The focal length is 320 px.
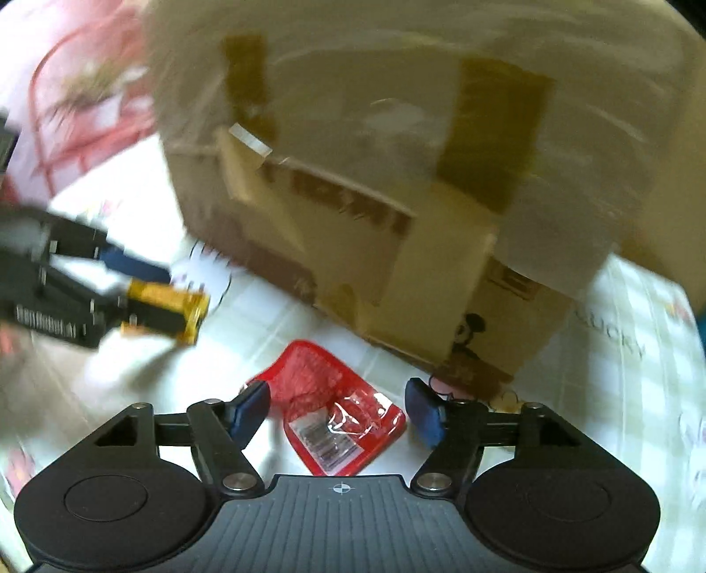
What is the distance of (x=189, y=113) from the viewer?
0.161 metres

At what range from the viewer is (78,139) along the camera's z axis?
61.0 cm

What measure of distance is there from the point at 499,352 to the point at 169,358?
0.651ft

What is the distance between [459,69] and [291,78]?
0.229ft

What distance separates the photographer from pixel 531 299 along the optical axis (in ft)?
0.392

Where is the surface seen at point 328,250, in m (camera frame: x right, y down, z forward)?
(-0.005, -0.030, 0.174)

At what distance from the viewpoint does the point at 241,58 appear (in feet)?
0.379

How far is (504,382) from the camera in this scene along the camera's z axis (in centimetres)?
16.1

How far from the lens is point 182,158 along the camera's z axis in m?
0.199

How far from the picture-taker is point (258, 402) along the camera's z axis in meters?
0.112

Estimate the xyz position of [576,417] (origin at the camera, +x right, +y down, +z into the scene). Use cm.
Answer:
(16.2, 7.5, 17.3)

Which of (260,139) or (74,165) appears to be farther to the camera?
(74,165)

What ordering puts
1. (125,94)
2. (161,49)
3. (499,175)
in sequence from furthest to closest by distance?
(125,94)
(161,49)
(499,175)

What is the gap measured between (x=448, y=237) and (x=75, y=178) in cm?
104.8

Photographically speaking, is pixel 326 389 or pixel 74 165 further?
pixel 74 165

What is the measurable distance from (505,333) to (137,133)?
102.1 cm

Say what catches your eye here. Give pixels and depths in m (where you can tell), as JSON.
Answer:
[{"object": "box", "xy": [397, 247]}, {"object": "red packet", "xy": [336, 410], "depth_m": 0.173}]

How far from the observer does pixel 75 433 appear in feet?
0.511
